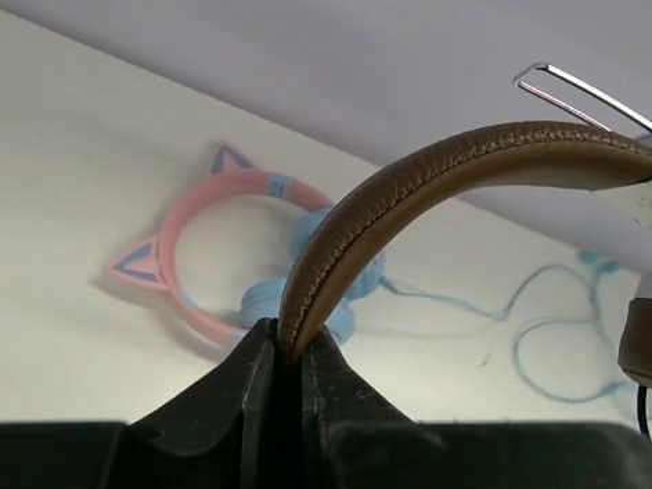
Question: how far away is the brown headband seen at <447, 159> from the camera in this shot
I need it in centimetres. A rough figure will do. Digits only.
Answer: 12

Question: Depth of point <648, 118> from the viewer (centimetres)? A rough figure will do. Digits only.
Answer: 51

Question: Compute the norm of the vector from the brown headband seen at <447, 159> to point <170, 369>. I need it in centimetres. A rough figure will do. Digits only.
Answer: 34

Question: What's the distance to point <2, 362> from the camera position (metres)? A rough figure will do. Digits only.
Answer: 0.37

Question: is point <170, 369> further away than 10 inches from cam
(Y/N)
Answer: Y

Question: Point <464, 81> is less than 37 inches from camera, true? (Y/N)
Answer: Y

